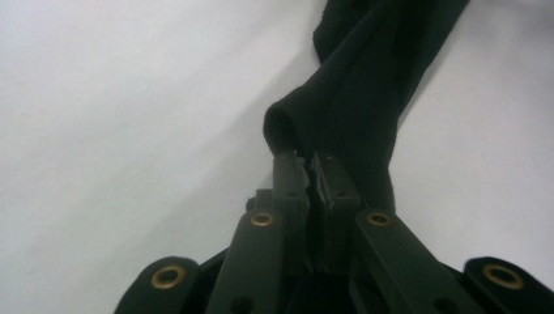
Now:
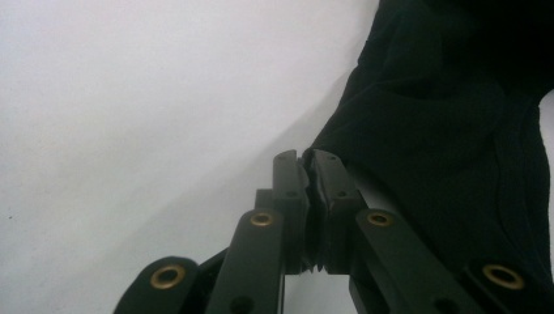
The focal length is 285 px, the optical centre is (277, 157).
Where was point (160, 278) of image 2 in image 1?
on the gripper
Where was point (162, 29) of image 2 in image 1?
out of view
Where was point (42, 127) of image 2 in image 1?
out of view
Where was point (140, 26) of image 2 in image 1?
out of view
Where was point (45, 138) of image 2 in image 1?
out of view
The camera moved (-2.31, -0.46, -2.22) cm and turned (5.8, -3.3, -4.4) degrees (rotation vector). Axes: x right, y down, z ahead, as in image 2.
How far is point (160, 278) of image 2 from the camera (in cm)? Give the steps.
In image 1: it moves with the camera, so can't triangulate
Depth by eye ≈ 5.6 cm
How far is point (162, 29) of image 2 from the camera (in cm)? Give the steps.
In image 1: out of view, so can't triangulate
Depth by eye ≈ 22.6 cm
